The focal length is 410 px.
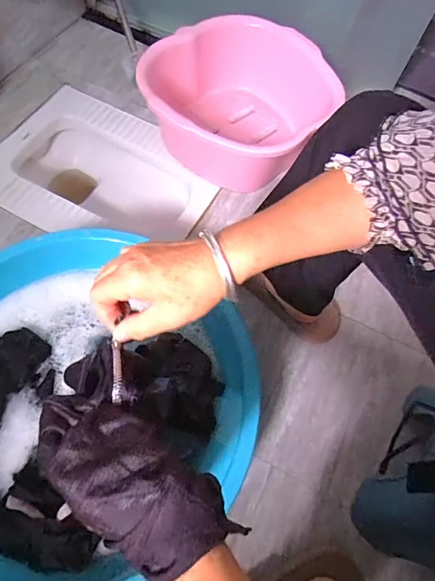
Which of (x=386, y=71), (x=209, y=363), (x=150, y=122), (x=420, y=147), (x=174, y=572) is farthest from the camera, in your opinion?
(x=386, y=71)

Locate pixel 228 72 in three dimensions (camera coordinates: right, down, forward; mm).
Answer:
(25, -516, 923)

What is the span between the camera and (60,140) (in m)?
0.979

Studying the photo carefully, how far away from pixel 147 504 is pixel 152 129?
2.884 ft

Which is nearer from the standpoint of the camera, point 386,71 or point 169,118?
point 169,118

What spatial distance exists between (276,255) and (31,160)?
887mm

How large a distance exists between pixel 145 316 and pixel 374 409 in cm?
54.1

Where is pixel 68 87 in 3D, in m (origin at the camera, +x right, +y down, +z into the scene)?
(-0.370, -0.506, 0.960)

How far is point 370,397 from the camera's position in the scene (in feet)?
2.394

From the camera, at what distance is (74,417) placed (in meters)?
0.303

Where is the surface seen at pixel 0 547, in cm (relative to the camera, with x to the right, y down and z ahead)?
(-25.9, 30.3, 49.8)

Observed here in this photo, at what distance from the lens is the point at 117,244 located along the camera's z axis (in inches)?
25.88

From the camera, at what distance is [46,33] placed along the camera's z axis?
1092mm

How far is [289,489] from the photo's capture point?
0.664 m

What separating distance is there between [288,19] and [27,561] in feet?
5.398

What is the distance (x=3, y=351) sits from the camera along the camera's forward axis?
601 millimetres

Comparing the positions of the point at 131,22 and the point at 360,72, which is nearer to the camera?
the point at 131,22

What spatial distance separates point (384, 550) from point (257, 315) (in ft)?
1.298

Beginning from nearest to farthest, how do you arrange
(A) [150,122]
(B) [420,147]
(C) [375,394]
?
(B) [420,147] → (C) [375,394] → (A) [150,122]

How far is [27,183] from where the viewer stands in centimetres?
85.9

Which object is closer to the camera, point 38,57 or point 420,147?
point 420,147

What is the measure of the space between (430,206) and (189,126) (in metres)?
0.542

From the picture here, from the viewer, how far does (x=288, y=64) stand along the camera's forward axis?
0.899 m
